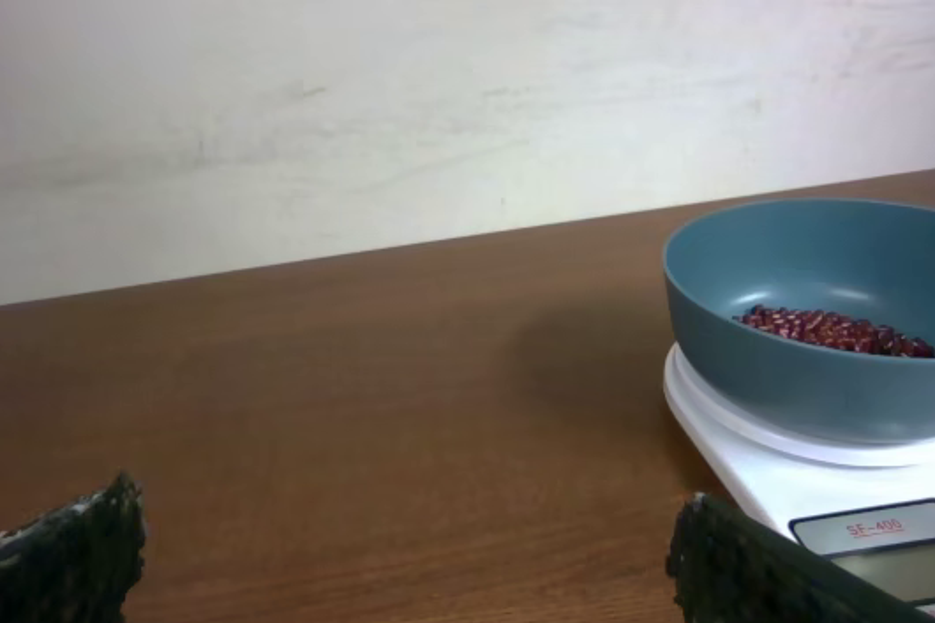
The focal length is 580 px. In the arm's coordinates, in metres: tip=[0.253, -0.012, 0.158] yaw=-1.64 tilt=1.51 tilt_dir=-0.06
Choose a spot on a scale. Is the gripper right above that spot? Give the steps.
Scale: at (877, 503)
Where the gripper would land: below the picture
Gap right in the picture ≈ 0.188 m
Gap up in the picture ≈ 0.114 m
Picture right, in the arm's axes = (cos(yaw), sin(yaw)) = (cos(-1.64), sin(-1.64)) = (-0.069, -0.998)
Picture up, in the arm's axes = (-sin(yaw), cos(yaw)) = (0.998, -0.069)
Move = gap right · picture right + gap up · picture up = 0.188 · (-0.069, -0.998) + 0.114 · (0.998, -0.069) = (0.101, -0.195) m
Target = tip + move = (0.253, -0.012) + (0.101, -0.195) = (0.354, -0.207) m
Length of the move = √(0.101² + (-0.195)²) = 0.220 m
Lined up (within 0.02 m)? 0.220 ≥ 0.02, so no
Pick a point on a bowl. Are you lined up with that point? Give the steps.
Bowl: at (861, 258)
Where the gripper would land: below the picture
Gap right in the picture ≈ 0.252 m
Gap up in the picture ≈ 0.244 m
Picture right, in the arm's axes = (cos(yaw), sin(yaw)) = (cos(-1.64), sin(-1.64)) = (-0.069, -0.998)
Picture up, in the arm's axes = (-sin(yaw), cos(yaw)) = (0.998, -0.069)
Move = gap right · picture right + gap up · picture up = 0.252 · (-0.069, -0.998) + 0.244 · (0.998, -0.069) = (0.226, -0.268) m
Target = tip + move = (0.253, -0.012) + (0.226, -0.268) = (0.479, -0.280) m
Length of the move = √(0.226² + (-0.268)²) = 0.351 m
Lined up (within 0.02 m)? 0.351 ≥ 0.02, so no
